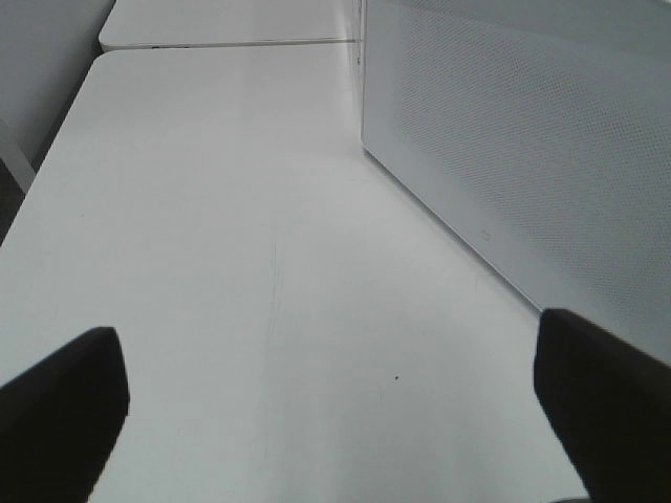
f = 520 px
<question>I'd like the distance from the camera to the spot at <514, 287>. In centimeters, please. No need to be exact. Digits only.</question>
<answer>43</answer>
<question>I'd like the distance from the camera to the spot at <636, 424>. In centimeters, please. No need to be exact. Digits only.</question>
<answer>9</answer>
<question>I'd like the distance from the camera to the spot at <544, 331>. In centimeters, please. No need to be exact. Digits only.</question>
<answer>12</answer>
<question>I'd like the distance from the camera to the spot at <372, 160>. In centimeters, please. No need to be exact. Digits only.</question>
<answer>55</answer>
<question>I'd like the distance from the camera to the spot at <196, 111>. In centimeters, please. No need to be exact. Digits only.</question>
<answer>62</answer>
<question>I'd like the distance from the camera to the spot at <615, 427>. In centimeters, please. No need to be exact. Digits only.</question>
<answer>9</answer>
